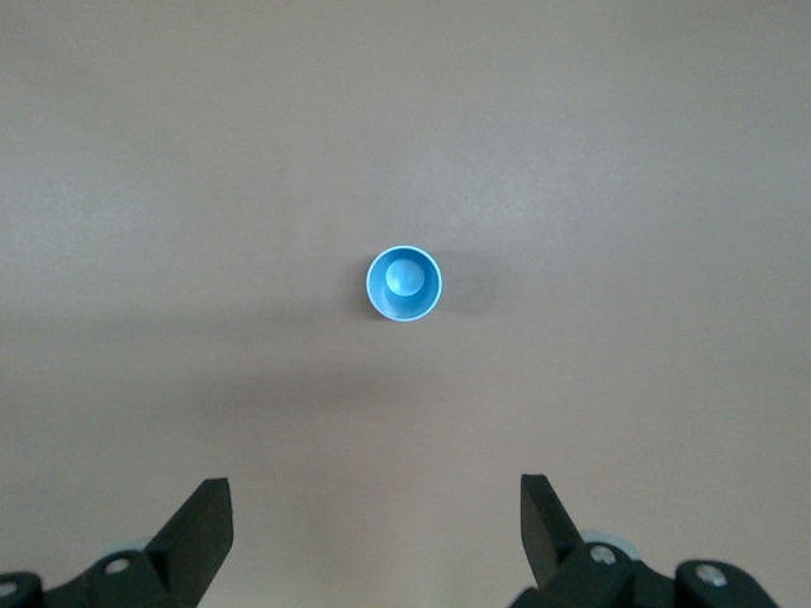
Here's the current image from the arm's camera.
Am I right that the light-blue cup is wider than 20 centimeters?
No
